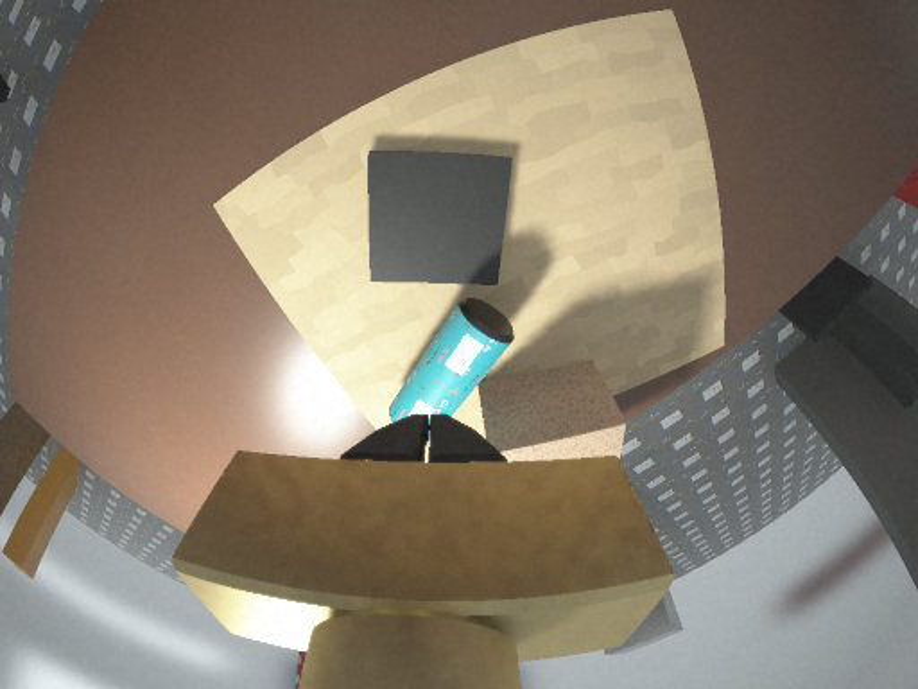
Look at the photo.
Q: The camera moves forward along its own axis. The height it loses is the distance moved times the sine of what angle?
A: ~56 degrees
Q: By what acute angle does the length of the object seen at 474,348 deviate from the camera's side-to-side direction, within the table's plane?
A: ~58 degrees
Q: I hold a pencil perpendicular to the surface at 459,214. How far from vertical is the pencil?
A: ~0 degrees
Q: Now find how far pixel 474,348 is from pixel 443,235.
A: ~0.088m
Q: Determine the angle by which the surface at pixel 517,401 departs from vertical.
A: ~0 degrees
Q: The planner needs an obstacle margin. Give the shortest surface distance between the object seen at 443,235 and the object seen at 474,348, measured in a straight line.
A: ~0.011m
